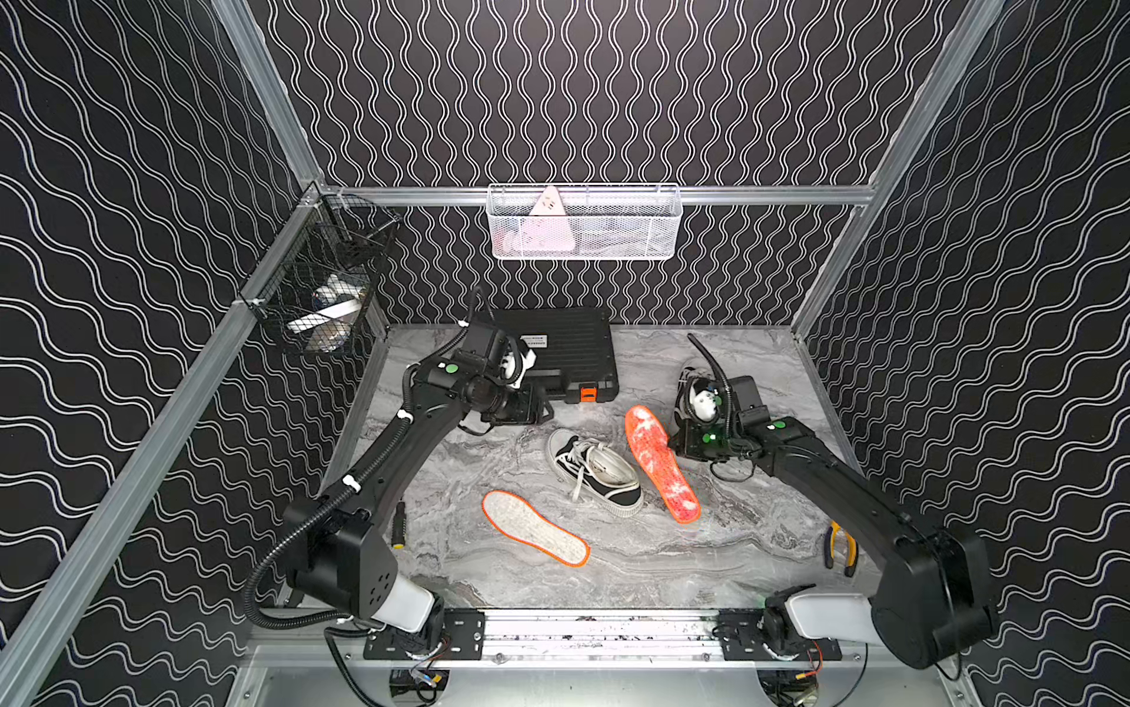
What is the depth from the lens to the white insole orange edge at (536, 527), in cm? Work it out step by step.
True size: about 24.5 cm
Edge pixels: (483, 497), (589, 557)
Size in pixels = sqrt((589 - 483)^2 + (557 - 497)^2) = 122 px
Focal length: about 440 px
Distance = focal length * true size / size in pixels = 440 * 24.5 / 122 = 88.4 cm
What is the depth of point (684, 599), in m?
0.80
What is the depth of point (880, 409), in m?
0.93
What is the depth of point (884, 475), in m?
0.93
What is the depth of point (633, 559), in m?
0.85
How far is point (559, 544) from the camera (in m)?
0.85
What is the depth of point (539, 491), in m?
0.93
